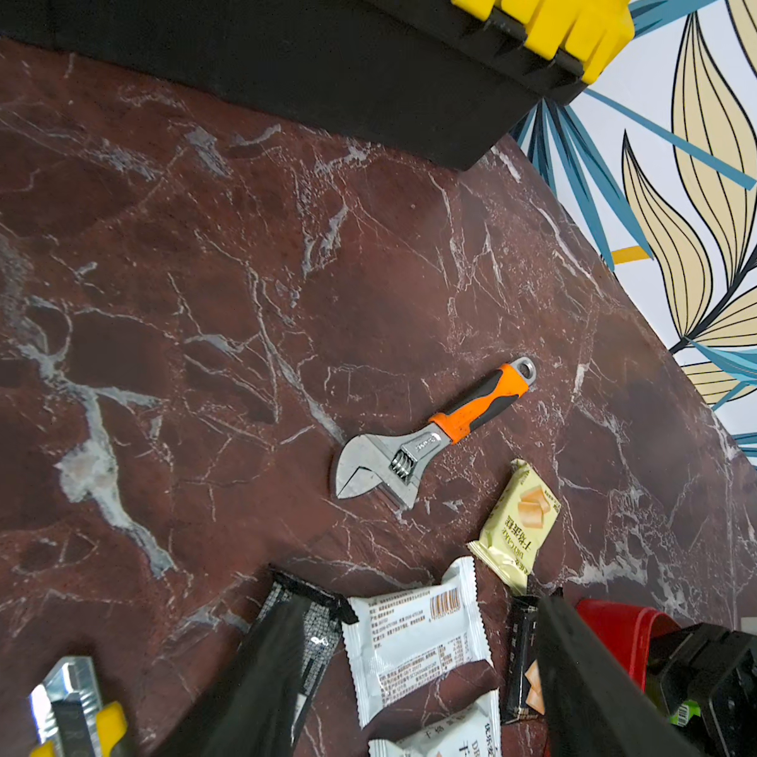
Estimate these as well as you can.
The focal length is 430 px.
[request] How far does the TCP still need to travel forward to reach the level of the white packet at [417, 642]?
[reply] 9cm
